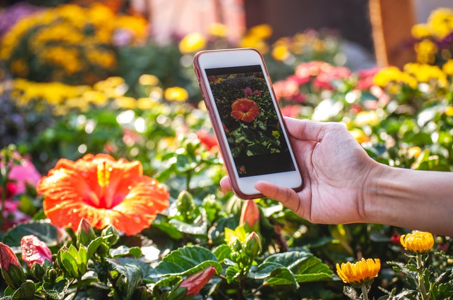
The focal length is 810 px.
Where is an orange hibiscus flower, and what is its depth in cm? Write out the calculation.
Location: (101, 194)
Endpoints: (37, 188), (167, 200)
Span in the image = sqrt((167 - 37)^2 + (200 - 188)^2) = 131 px
True span: about 12.7 cm
Depth = focal length * true span / span in the image = 810 * 12.7 / 131 = 78.5 cm
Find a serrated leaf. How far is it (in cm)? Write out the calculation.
Location: (188, 261)
Endpoints: (157, 265), (216, 257)
Span in the image = sqrt((216 - 157)^2 + (265 - 257)^2) = 60 px
True span: about 5.4 cm
Depth = focal length * true span / span in the image = 810 * 5.4 / 60 = 72.9 cm
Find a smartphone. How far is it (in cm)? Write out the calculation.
Location: (246, 120)
Endpoints: (220, 50), (272, 182)
Span in the image = sqrt((272 - 220)^2 + (182 - 50)^2) = 142 px
True span: about 13.2 cm
Depth = focal length * true span / span in the image = 810 * 13.2 / 142 = 75.3 cm
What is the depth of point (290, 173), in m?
0.754
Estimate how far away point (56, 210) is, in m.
0.753
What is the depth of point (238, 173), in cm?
72.8
